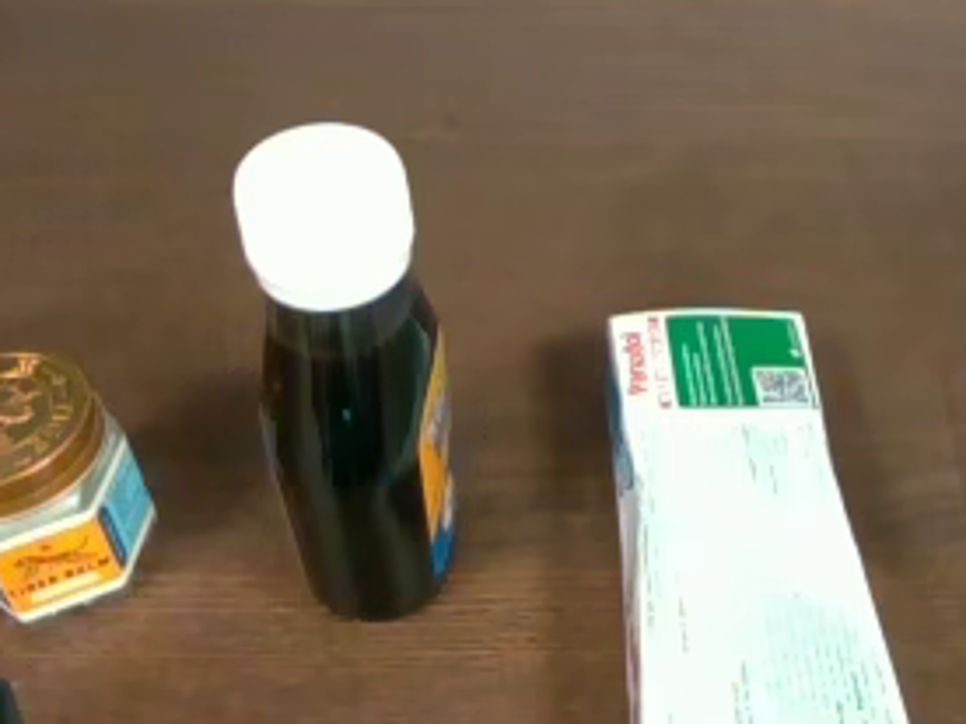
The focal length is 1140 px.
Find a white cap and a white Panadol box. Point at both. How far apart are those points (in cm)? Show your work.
White cap: pixel (323, 197), depth ~ 19.6 cm
White Panadol box: pixel (768, 701), depth ~ 21.9 cm
Gap across the image ~ 12.4 cm
Depth gap = 21.9 - 19.6 = 2.3 cm
Total distance = sqrt(gap across the image**2 + depth gap**2) = sqrt(12.4**2 + 2.3**2) = 12.6 cm
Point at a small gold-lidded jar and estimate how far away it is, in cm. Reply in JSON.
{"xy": [26, 487], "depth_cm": 22.9}
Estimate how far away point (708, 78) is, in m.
0.43
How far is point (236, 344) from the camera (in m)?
0.33
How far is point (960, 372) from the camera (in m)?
0.32
